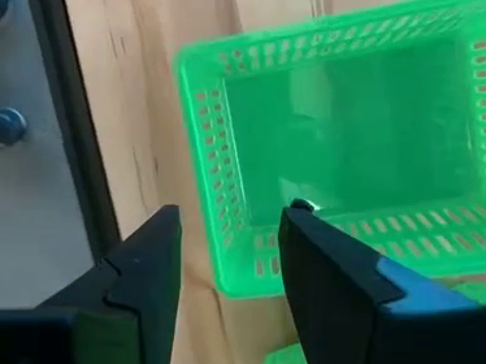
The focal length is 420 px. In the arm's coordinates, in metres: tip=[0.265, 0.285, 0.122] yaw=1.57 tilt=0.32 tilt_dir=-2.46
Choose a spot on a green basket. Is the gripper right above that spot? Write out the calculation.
Green basket: at (380, 135)
Where the gripper would land: (258, 157)
Error right in the image ≈ 0.064 m
Error up in the image ≈ 0.013 m
Image right, in the arm's axes = (cos(yaw), sin(yaw)) = (cos(1.57), sin(1.57)) = (0.001, 1.000)
Image up, in the arm's axes = (-sin(yaw), cos(yaw)) = (-1.000, 0.001)
Move = error right × image right + error up × image up = 0.064 × (0.001, 1.000) + 0.013 × (-1.000, 0.001) = (-0.013, 0.064) m
Goal = tip + move = (0.265, 0.285) + (-0.013, 0.064) = (0.252, 0.349) m
Length of the move = √((-0.013)² + 0.064²) = 0.065 m
Lined up (within 0.02 m)? 0.065 ≥ 0.02, so no
